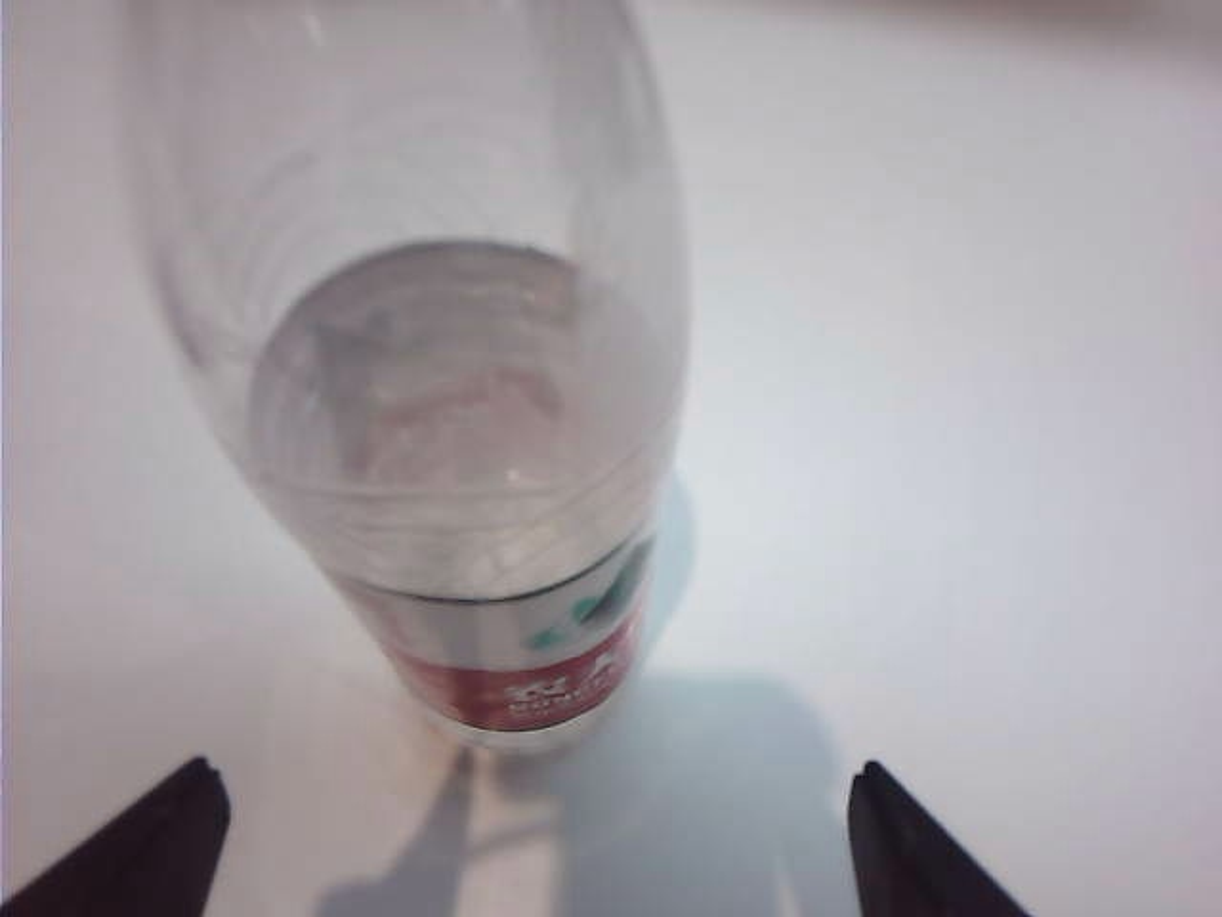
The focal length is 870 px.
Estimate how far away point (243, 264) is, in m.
0.294
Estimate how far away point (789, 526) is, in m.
0.259
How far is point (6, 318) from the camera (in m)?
0.282
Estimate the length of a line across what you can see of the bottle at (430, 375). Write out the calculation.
Physical size ≈ 15.7 cm
Opposite edges: (188, 375), (682, 375)
Size in the image = 682 − 188 = 494 px
